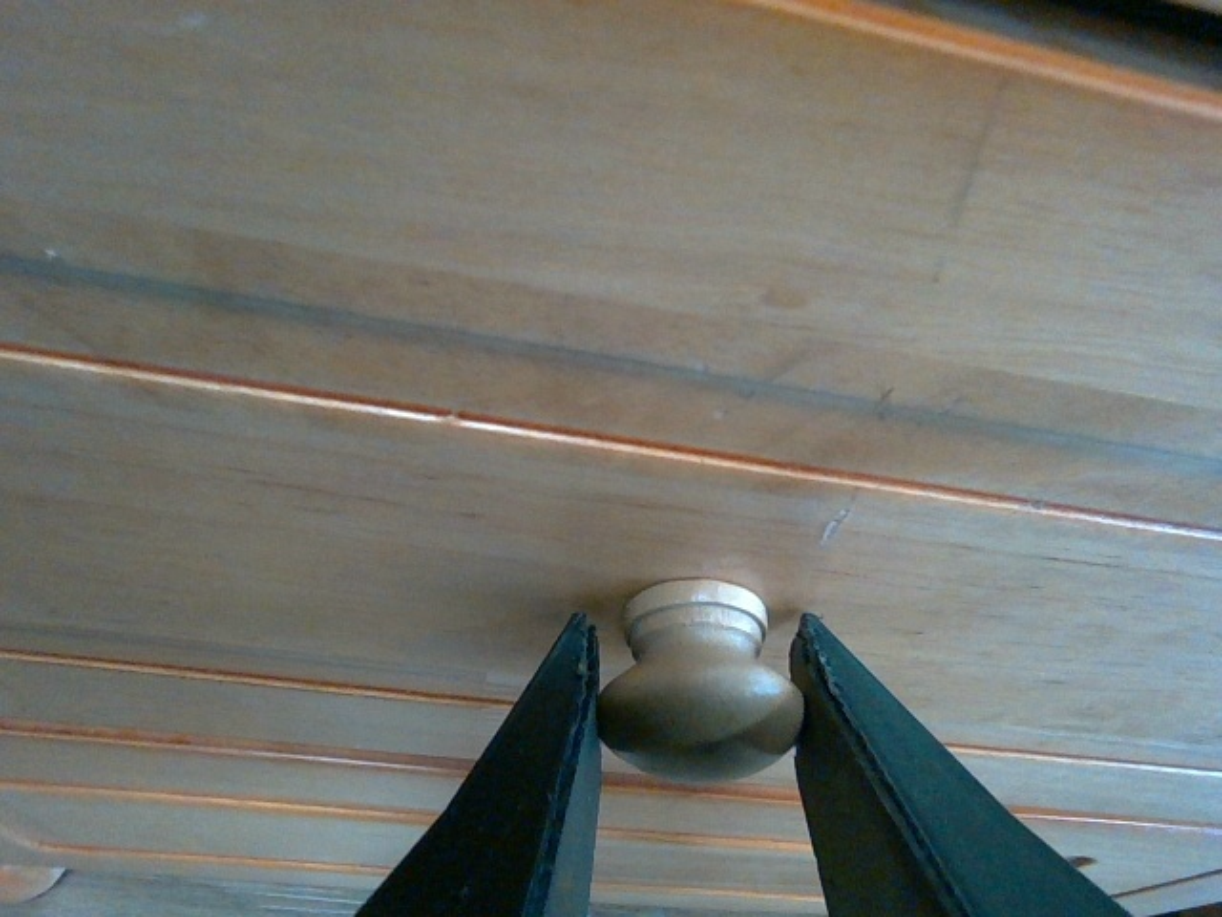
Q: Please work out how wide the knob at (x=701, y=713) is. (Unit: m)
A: I'd say 0.021 meters.
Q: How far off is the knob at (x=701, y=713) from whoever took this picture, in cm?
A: Roughly 8.3 centimeters.
